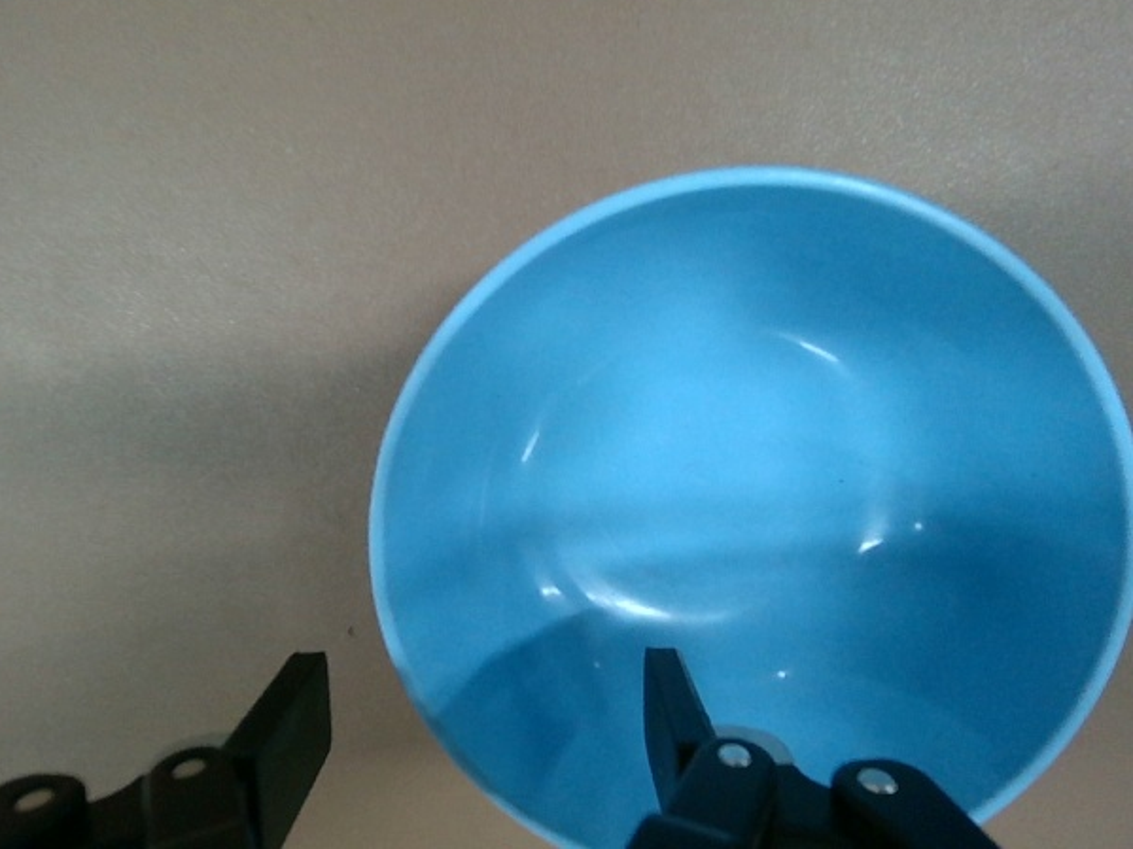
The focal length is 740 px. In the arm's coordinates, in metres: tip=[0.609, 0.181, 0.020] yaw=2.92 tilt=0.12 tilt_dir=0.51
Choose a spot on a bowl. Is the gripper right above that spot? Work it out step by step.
Bowl: pixel (765, 422)
Spot straight below the gripper: (487, 680)
Gap right in the picture ≈ 0.063 m
Gap up in the picture ≈ 0.054 m
Picture right, in the arm's axes = (cos(yaw), sin(yaw)) = (cos(2.92), sin(2.92)) = (-0.976, 0.220)
Picture up, in the arm's axes = (-sin(yaw), cos(yaw)) = (-0.220, -0.976)
Move = gap right × picture right + gap up × picture up = 0.063 × (-0.976, 0.220) + 0.054 × (-0.220, -0.976) = (-0.073, -0.039) m
Target = tip + move = (0.609, 0.181) + (-0.073, -0.039) = (0.536, 0.142) m
Length of the move = √((-0.073)² + (-0.039)²) = 0.083 m
Lined up (within 0.02 m)? 0.083 ≥ 0.02, so no
